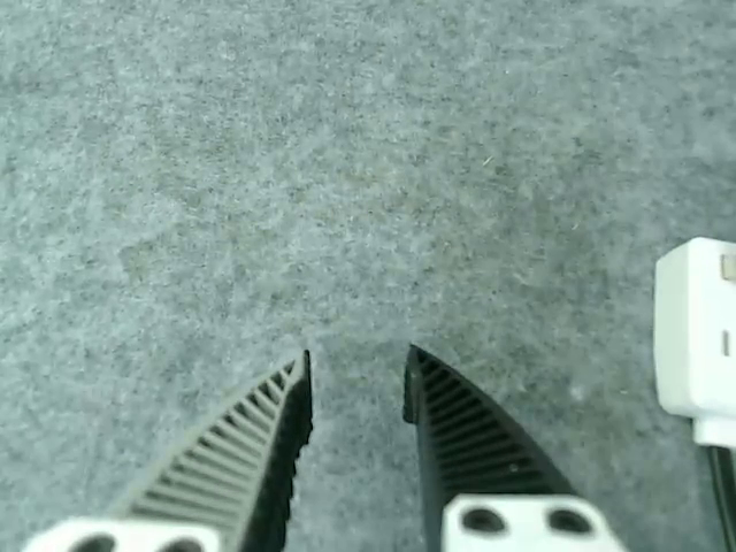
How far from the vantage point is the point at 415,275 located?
17.5 cm

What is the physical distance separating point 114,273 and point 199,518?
0.384 feet

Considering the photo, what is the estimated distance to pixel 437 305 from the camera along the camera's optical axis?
17.3 cm

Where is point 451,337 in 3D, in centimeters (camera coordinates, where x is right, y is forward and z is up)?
(3.1, 17.0, -2.1)

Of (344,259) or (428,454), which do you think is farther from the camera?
(344,259)

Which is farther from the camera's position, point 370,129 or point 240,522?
point 370,129

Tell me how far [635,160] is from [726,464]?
100 millimetres

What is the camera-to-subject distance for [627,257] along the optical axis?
0.176 metres

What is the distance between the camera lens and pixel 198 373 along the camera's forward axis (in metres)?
0.169

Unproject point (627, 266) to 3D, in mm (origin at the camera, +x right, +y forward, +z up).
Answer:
(90, 175, 2)

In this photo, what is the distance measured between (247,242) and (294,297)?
2.5 centimetres

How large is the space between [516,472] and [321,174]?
0.123m

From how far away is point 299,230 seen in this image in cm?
17.9

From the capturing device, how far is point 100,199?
18.2 cm

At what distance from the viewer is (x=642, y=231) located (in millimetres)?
178

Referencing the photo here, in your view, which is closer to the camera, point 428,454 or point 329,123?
point 428,454

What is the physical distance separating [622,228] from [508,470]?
4.70 inches

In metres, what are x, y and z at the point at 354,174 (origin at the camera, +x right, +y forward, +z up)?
(-0.001, 0.183, 0.034)

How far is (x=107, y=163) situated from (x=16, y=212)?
0.114 ft

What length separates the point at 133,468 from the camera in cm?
16.3

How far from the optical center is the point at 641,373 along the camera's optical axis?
16.8 centimetres
